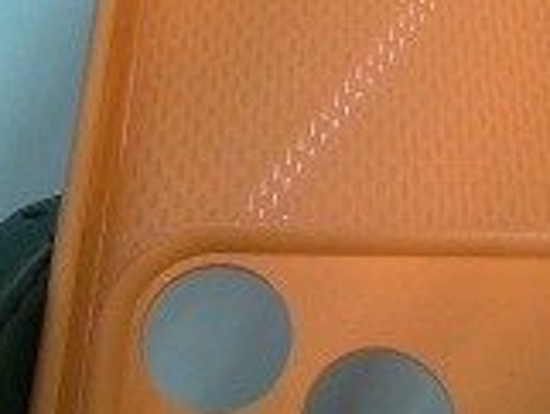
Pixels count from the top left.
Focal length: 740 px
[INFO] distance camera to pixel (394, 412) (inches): 6
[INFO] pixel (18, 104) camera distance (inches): 7
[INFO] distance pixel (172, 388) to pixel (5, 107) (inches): 3
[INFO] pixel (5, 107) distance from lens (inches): 7
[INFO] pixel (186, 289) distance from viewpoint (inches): 6
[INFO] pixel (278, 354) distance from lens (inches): 6
